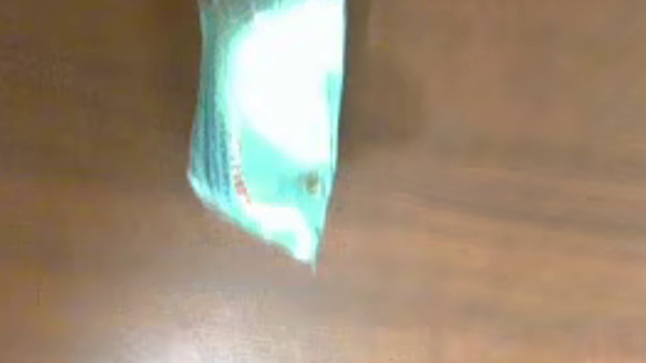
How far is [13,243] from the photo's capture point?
0.399m

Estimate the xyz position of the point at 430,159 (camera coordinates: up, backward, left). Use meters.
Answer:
(0.009, -0.328, -0.045)

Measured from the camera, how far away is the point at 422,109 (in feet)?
1.061

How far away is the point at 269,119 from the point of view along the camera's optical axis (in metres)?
0.301

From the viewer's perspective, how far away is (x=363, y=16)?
12.58 inches

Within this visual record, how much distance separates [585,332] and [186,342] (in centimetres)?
18.2

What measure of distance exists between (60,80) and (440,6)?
171 mm

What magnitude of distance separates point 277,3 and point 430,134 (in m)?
0.087

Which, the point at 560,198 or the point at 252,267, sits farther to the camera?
the point at 252,267

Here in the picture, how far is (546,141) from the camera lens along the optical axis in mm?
312

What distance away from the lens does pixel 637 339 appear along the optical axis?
32.5cm

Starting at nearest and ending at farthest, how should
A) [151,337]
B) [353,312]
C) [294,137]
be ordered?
[294,137] < [353,312] < [151,337]

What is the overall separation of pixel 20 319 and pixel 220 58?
0.193 metres

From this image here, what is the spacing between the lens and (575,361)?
0.335m

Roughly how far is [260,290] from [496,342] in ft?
0.352

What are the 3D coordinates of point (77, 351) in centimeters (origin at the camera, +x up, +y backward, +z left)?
(-8.1, -40.6, 11.5)

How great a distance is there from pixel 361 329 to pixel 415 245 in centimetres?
4.8

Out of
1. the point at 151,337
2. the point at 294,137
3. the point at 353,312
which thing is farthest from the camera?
the point at 151,337

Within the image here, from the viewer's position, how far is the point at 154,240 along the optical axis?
1.237 ft

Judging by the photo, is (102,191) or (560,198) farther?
(102,191)

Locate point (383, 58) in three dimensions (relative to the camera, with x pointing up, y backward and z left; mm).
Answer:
(50, -322, -25)

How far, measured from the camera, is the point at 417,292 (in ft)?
1.139

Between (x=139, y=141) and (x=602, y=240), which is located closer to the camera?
(x=602, y=240)
